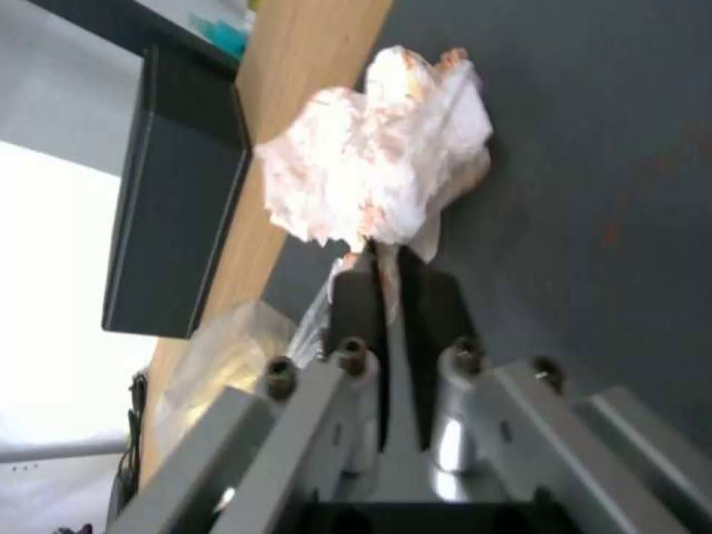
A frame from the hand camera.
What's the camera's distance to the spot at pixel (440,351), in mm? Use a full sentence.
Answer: From the viewpoint of this photo, the spot at pixel (440,351) is 94 mm away.
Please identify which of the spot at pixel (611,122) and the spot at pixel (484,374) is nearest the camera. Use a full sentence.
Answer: Weighing the spot at pixel (611,122) against the spot at pixel (484,374) for camera distance, the nearer is the spot at pixel (484,374).
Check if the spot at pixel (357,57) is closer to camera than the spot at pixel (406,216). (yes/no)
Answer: no
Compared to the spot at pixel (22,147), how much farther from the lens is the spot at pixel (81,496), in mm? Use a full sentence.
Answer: Relative to the camera, the spot at pixel (81,496) is deeper than the spot at pixel (22,147) by 350 mm.
